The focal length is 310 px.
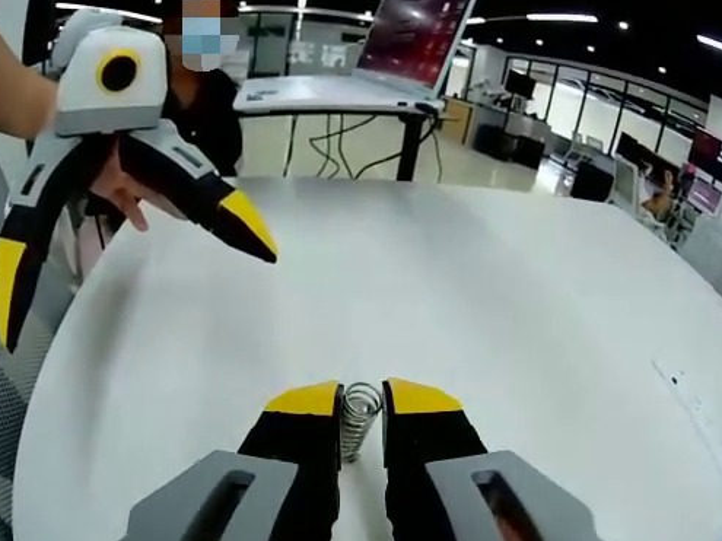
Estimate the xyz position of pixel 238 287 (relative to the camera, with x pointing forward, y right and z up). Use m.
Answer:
(0.253, -0.106, -0.016)

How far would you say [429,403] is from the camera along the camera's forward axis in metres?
0.090

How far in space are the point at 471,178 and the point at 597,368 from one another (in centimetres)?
338.7

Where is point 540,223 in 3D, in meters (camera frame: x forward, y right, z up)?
(0.477, 0.317, 0.077)

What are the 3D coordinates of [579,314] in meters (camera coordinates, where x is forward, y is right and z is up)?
(0.282, 0.245, -0.054)

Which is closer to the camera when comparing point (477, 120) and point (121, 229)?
point (121, 229)

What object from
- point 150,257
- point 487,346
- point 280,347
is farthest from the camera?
point 150,257

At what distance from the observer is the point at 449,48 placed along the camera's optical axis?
29.9 cm

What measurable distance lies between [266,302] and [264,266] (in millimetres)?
51

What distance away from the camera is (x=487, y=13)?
11.412ft

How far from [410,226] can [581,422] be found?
0.299m

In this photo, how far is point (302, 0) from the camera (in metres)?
3.738

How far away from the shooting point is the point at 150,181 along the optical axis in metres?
0.159

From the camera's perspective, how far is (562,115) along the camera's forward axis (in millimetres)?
4289

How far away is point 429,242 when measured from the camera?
0.363 meters

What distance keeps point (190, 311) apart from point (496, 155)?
16.871ft

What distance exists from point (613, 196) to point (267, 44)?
599.5cm

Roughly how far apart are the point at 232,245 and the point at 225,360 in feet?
0.269

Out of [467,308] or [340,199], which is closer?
[467,308]

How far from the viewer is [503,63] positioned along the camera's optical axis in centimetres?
458.3

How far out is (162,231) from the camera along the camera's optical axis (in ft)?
0.993

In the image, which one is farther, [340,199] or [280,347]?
[340,199]

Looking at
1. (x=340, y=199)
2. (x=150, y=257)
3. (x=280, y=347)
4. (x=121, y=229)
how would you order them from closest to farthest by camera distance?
(x=280, y=347)
(x=150, y=257)
(x=121, y=229)
(x=340, y=199)
